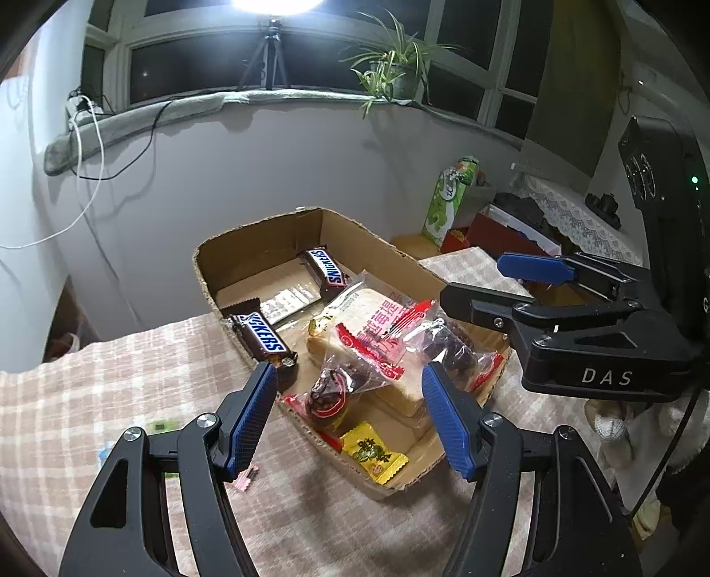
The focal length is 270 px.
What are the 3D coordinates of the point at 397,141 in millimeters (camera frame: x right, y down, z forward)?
(123, -400, 627)

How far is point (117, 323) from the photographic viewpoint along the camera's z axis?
0.54 m

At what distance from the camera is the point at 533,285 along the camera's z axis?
0.68m

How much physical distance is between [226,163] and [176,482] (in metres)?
0.54

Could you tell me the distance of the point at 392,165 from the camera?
0.67m

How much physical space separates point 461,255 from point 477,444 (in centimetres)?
36.1

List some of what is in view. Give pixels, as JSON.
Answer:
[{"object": "clear date packets", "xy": [355, 377]}]

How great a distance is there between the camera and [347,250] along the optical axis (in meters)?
0.30

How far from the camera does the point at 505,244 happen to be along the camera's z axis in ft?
2.22

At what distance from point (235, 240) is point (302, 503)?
23.5 centimetres

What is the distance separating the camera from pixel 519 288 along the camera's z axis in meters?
0.34

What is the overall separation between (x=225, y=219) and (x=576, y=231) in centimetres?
120.9

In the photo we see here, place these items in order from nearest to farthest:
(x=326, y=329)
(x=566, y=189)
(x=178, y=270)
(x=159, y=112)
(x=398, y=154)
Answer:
1. (x=326, y=329)
2. (x=159, y=112)
3. (x=178, y=270)
4. (x=398, y=154)
5. (x=566, y=189)

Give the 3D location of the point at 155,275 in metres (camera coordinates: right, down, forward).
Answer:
(-0.469, -0.047, 0.536)

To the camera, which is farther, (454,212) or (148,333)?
(454,212)

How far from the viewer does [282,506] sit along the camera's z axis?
0.14 metres

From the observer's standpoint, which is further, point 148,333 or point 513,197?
point 513,197

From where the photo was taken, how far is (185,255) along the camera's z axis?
1.811ft
